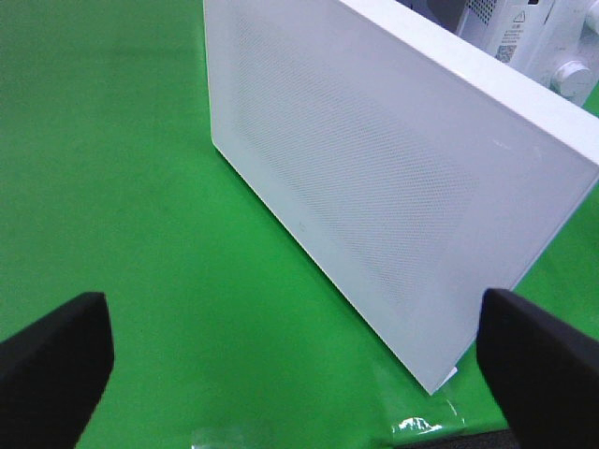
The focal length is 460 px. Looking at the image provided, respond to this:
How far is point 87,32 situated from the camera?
683 millimetres

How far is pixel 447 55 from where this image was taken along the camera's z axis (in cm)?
21.8

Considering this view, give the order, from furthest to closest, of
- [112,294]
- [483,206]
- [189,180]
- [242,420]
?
[189,180] → [112,294] → [242,420] → [483,206]

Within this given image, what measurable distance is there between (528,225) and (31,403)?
0.20m

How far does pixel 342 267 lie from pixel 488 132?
0.20 metres

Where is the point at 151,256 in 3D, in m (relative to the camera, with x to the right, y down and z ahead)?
(-0.138, 0.050, 0.436)

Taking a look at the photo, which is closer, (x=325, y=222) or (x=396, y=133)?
(x=396, y=133)

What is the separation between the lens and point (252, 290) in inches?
16.51

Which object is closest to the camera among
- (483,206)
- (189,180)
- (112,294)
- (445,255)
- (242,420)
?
(483,206)

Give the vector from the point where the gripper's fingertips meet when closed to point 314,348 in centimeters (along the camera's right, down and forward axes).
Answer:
(1.4, 8.9, 26.7)

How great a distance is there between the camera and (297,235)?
426 millimetres

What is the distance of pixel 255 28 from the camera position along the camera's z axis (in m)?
0.34

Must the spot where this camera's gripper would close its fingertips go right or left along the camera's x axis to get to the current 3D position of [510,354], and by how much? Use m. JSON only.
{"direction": "right", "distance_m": 0.049}

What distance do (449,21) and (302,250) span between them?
0.868 feet

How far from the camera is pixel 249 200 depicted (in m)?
0.49

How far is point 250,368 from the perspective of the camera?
373mm

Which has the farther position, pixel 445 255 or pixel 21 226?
pixel 21 226

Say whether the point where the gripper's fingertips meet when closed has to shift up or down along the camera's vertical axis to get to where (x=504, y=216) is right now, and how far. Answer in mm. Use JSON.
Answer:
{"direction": "up", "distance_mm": 26}

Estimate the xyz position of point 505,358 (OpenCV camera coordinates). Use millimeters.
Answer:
(49, 36, 109)

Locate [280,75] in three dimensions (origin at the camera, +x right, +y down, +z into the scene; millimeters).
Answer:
(-13, -94, 336)

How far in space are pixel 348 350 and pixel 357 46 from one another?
0.25 meters

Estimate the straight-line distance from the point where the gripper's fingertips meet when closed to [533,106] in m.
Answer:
0.14

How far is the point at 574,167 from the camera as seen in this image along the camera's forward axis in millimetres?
182

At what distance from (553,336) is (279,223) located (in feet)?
1.27

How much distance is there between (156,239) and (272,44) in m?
0.23

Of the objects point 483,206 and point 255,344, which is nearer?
point 483,206

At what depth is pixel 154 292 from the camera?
0.41 m
